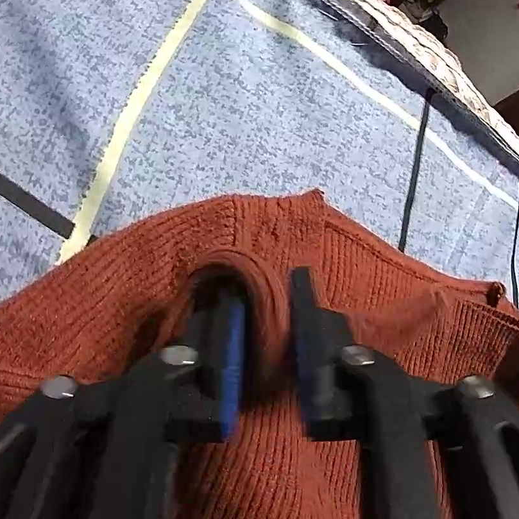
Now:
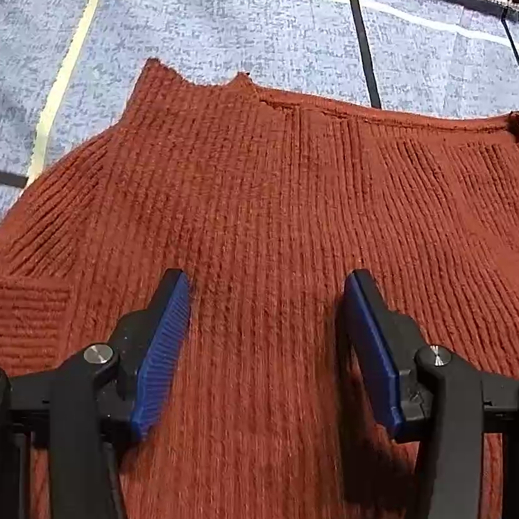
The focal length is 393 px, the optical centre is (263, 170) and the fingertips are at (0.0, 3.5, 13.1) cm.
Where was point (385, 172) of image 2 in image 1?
[394, 319]
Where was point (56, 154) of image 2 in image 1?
[114, 213]
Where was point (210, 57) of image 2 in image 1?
[286, 144]
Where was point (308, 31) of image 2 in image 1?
[376, 149]
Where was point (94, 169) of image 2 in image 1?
[157, 254]
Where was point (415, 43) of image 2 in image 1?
[450, 190]
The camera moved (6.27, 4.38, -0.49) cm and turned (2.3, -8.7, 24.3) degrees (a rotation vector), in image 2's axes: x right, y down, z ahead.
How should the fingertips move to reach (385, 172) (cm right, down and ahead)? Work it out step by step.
Match in image 1: (394, 319)
Lens distortion: too large to triangulate
Depth by eye: about 16.3 cm
Right of the camera = (x - centre x) * depth / focal length = (385 - 263) * 16.3 / 393 = 5.1 cm
Down from the camera = (y - centre y) * depth / focal length = (172 - 170) * 16.3 / 393 = 0.1 cm
Offset = (right, down, depth) - fingertips = (5.1, 0.1, 16.3) - (0.0, 3.5, 13.1) = (5.1, -3.4, 3.2) cm
Would closing now pinch that exact spot? no
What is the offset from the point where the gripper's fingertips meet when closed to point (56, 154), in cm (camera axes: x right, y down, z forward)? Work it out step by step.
Match in image 1: (114, 213)
Lens distortion: too large to triangulate
Depth by eye: about 14.6 cm
Right of the camera: about -8.5 cm
Down from the camera: about -0.6 cm
Offset = (right, down, depth) - fingertips = (-8.5, -0.6, 14.6) - (0.0, 3.5, 13.1) = (-8.5, -4.1, 1.5) cm
Would closing now pinch that exact spot? no
